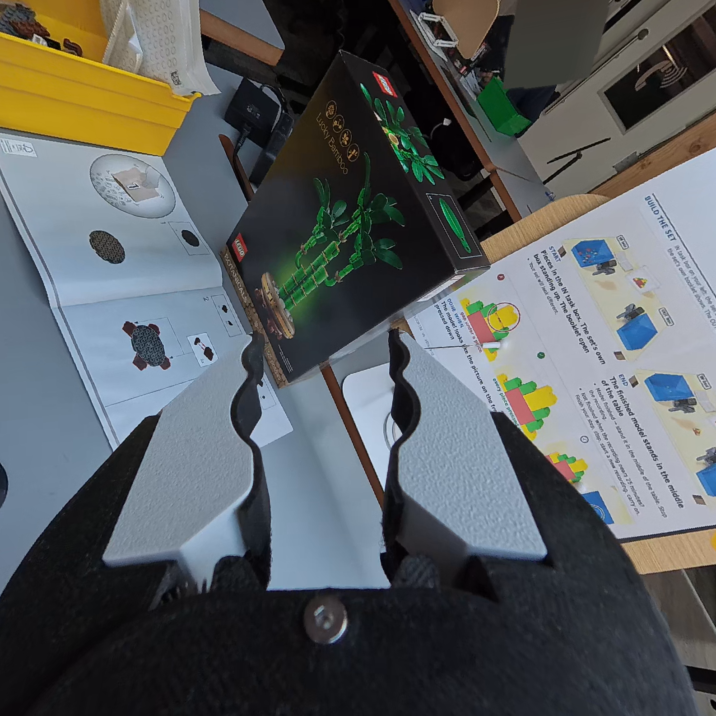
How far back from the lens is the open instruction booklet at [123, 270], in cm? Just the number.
35.2

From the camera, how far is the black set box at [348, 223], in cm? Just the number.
30.8

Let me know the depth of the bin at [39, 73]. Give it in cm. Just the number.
30.6

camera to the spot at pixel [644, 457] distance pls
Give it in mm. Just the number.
339

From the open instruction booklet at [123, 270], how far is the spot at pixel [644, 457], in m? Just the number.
0.519

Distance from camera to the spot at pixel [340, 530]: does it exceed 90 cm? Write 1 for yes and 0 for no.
0

